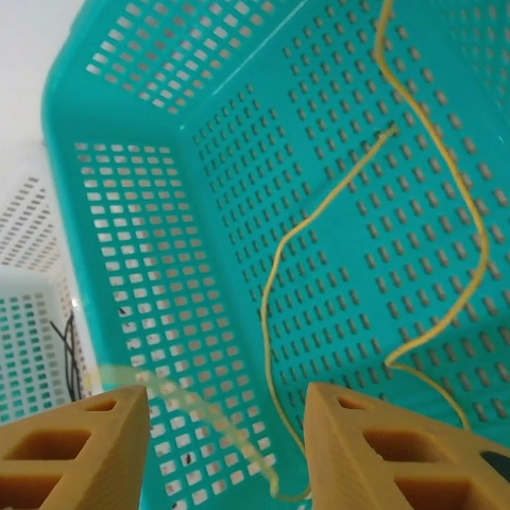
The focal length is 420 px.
gripper advance to level with the teal basket at <204, 121> = 27.7 centimetres
TCP lateral offset to the teal basket at <204, 121> = 2.0 centimetres left
gripper-frame vertical shift to the teal basket at <204, 121> = 1.5 centimetres up
